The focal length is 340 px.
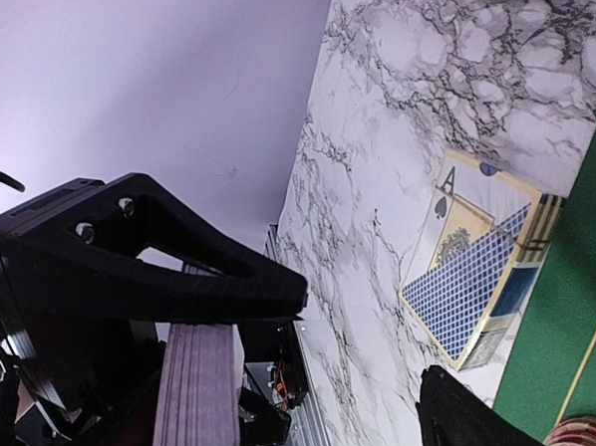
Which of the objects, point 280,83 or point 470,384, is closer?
point 470,384

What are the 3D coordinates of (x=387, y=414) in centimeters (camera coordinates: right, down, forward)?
(6.6, 14.1, 22.0)

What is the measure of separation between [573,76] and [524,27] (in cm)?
4.0

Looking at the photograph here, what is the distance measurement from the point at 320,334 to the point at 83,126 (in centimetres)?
45.3

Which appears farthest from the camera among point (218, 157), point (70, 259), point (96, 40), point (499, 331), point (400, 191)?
point (218, 157)

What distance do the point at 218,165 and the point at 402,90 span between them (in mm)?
364

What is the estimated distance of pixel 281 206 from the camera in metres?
0.605

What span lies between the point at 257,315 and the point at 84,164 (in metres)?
0.538

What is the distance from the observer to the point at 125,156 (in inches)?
19.42

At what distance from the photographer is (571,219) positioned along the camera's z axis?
10.6cm

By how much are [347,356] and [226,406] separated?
0.842 feet

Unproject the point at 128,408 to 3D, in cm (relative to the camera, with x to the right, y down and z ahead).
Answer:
(-4.2, 4.6, 6.9)

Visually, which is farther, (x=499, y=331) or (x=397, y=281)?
(x=397, y=281)

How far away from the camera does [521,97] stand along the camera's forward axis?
0.131 metres

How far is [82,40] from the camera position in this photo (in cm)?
36.5

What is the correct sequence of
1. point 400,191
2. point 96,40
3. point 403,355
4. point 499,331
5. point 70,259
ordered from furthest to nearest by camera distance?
point 96,40 > point 400,191 > point 403,355 > point 499,331 > point 70,259

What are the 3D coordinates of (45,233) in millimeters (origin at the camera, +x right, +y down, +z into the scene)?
(-64, 3, 71)

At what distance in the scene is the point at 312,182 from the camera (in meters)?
0.415

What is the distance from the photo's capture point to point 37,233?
69mm

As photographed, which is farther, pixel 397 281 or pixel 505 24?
pixel 397 281

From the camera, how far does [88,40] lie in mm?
368

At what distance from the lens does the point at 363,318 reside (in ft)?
0.898

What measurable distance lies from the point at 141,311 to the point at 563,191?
0.156 m
